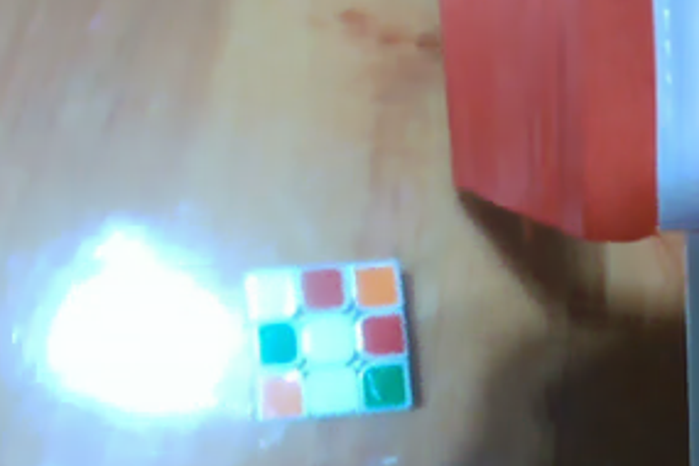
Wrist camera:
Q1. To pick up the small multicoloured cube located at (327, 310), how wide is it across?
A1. 5.2 cm

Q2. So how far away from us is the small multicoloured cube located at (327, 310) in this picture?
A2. 39.3 cm

